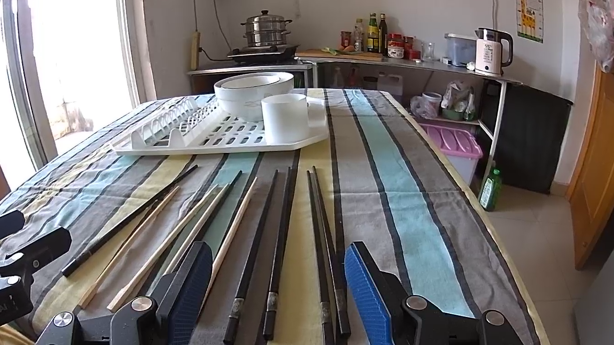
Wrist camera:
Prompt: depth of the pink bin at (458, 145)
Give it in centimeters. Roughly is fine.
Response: About 128 centimeters.

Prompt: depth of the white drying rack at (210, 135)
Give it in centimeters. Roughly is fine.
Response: About 48 centimeters.

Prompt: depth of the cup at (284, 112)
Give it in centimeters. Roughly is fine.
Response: About 39 centimeters.

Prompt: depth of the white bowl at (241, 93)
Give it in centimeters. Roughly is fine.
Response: About 47 centimeters.

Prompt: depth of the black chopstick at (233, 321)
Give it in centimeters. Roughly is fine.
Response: About 17 centimeters.

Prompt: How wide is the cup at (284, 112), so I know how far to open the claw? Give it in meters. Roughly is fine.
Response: 0.06 meters

